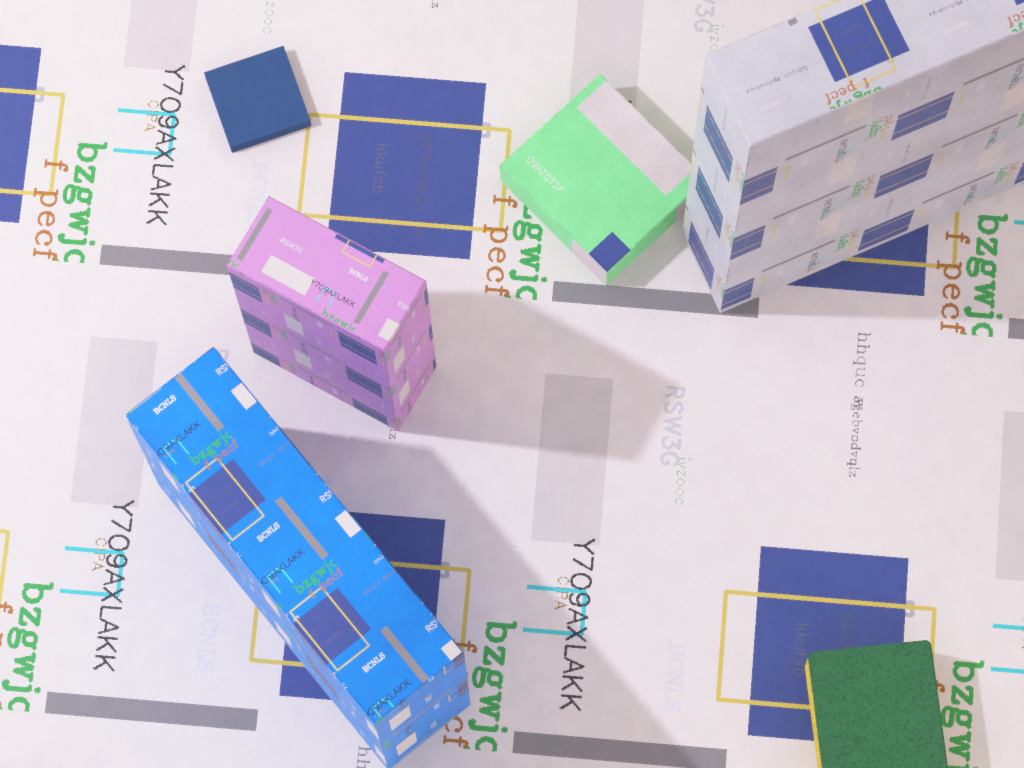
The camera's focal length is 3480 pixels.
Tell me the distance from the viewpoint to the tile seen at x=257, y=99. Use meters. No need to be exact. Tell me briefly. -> 1.9 meters from the camera.
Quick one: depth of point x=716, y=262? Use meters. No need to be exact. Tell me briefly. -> Depth: 1.9 meters.
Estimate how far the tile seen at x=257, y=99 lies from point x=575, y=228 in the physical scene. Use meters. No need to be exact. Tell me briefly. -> Straight line: 0.2 meters.
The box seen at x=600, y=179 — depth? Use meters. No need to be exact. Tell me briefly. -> About 1.9 meters.
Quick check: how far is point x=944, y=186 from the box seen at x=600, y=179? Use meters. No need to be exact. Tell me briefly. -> Approximately 0.2 meters.
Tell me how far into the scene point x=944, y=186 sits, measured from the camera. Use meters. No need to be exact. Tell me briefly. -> Roughly 1.9 meters from the viewpoint.
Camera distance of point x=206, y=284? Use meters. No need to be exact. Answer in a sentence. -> Point x=206, y=284 sits about 1.9 meters away.
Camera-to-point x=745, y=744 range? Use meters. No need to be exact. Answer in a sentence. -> It's 1.9 meters away.
